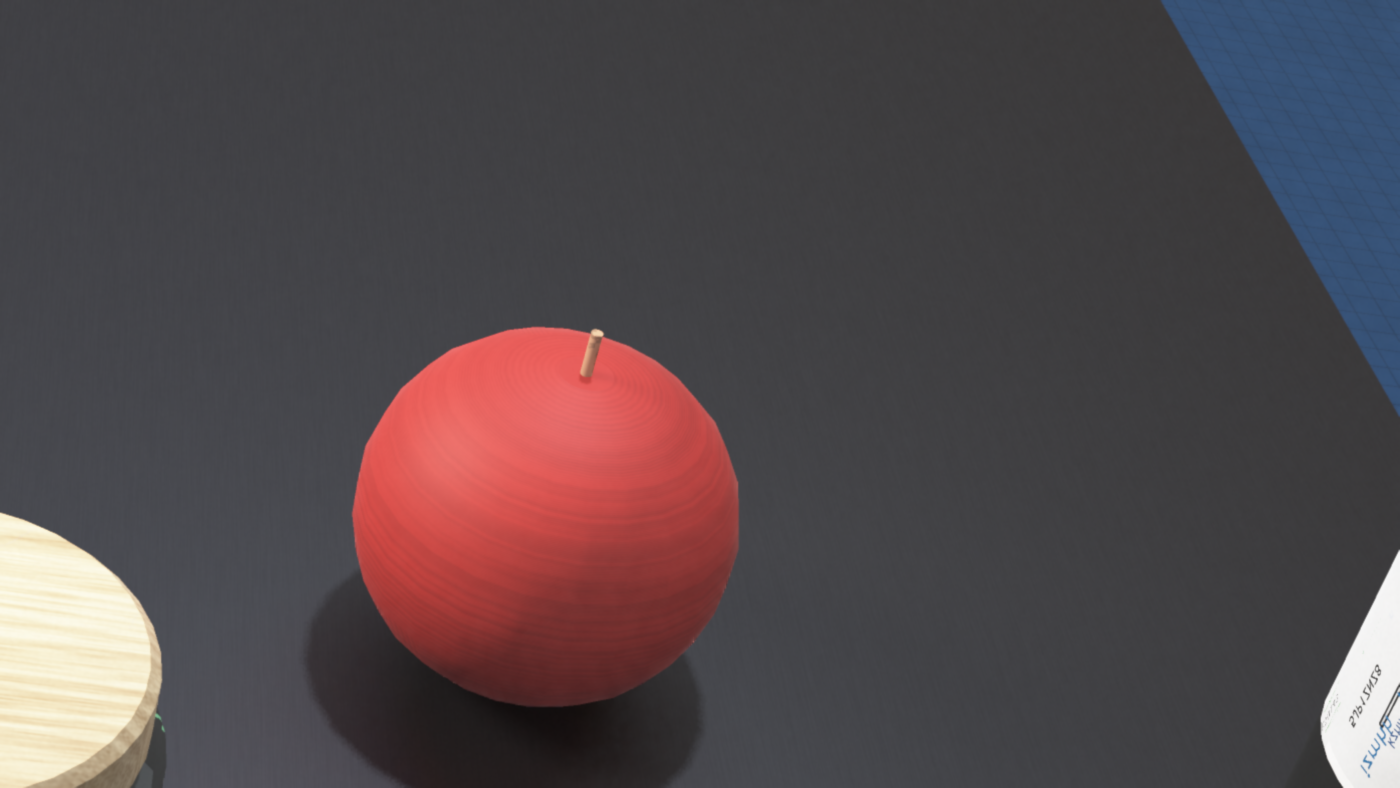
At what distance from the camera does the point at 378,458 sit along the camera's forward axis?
1.885ft

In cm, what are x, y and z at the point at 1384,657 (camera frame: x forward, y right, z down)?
(57.0, 13.9, 5.4)

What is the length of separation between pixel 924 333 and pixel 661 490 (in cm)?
21.7

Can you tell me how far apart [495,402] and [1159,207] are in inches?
13.90

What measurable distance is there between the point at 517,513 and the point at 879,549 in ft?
0.489

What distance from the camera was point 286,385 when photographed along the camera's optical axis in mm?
673

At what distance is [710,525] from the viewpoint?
572mm

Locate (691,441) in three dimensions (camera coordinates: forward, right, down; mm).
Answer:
(574, -2, 10)

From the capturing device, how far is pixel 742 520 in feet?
2.212

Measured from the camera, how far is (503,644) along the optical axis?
56.1cm

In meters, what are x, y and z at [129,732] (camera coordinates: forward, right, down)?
(0.429, -0.088, 0.052)

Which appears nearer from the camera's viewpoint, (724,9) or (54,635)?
(54,635)

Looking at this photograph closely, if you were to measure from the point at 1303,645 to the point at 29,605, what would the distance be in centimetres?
35.4

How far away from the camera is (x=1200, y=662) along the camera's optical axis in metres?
0.673

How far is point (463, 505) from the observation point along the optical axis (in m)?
0.556

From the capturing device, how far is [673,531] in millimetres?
563

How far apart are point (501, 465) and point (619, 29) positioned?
1.108ft

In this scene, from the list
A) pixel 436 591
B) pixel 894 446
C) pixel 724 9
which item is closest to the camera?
pixel 436 591

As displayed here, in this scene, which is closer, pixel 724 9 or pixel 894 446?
pixel 894 446

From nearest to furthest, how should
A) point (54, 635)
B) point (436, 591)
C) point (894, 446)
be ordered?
1. point (54, 635)
2. point (436, 591)
3. point (894, 446)

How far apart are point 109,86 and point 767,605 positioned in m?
0.251

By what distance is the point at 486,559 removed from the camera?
55.4 cm
